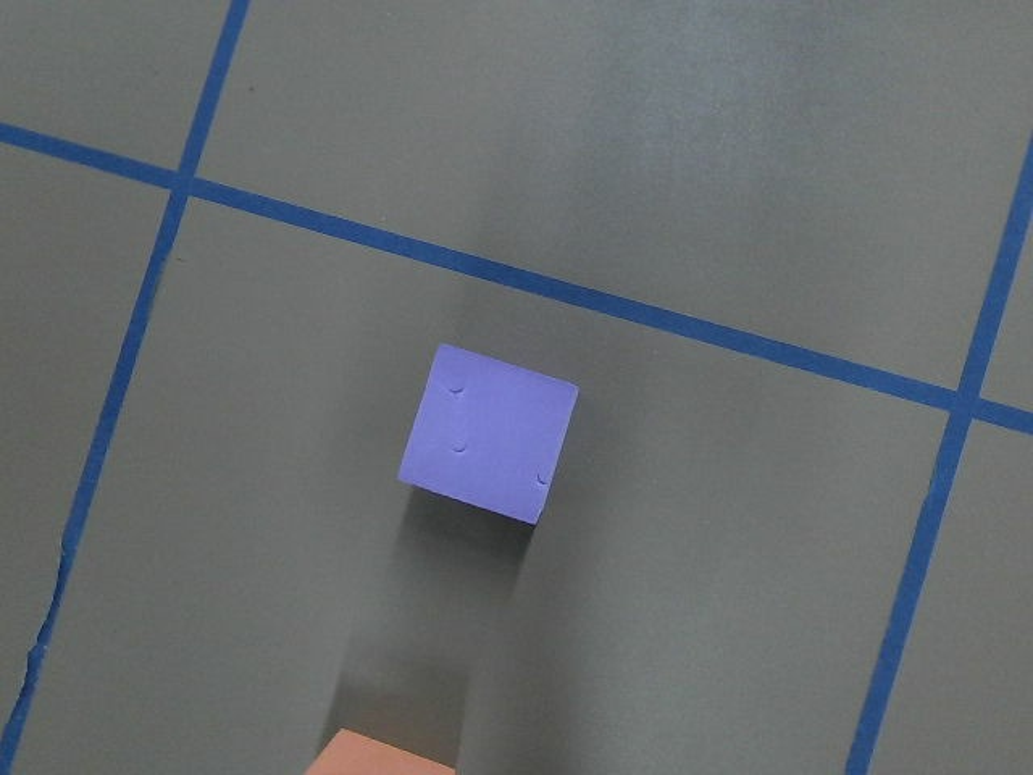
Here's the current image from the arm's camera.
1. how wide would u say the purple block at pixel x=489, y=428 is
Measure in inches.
Approx. 2.4 inches.
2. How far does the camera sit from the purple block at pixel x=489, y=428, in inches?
Approx. 12.3 inches.
